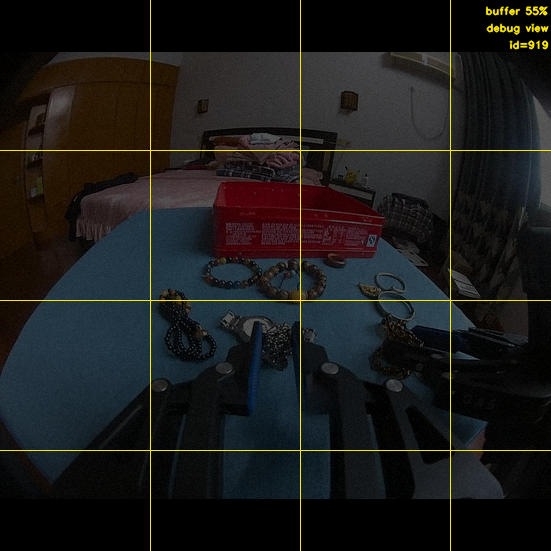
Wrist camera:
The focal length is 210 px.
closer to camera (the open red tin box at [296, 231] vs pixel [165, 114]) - the open red tin box at [296, 231]
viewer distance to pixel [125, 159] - 7 feet
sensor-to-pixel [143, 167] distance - 8 feet
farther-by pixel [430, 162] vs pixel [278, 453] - 5 feet
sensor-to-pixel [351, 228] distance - 1 foot
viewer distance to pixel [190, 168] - 7 feet
